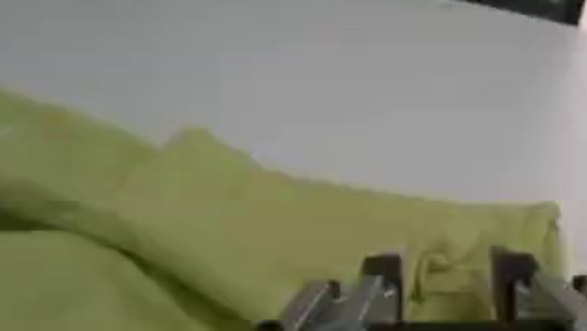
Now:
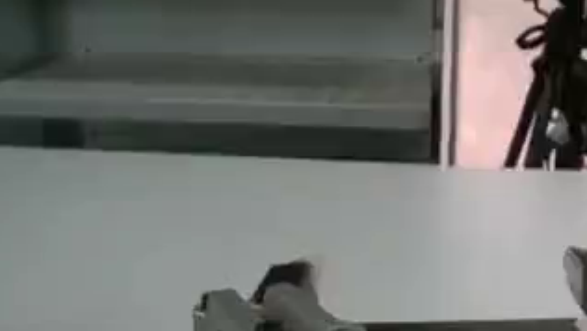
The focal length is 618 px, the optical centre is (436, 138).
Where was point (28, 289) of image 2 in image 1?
[229, 68]
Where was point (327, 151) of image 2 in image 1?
hidden
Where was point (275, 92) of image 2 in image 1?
out of view
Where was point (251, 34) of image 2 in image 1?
out of view
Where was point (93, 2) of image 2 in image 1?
out of view
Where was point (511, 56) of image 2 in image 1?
out of view
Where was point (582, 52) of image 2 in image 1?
out of view
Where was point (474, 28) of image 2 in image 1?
out of view
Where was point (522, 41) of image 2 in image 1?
out of view
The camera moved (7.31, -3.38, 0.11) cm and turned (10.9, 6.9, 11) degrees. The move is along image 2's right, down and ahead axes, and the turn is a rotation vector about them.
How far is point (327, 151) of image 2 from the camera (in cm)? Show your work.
In image 1: hidden, so can't triangulate
Depth ≈ 142.1 cm
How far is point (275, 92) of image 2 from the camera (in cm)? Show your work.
In image 1: out of view, so can't triangulate
Depth ≈ 115.3 cm
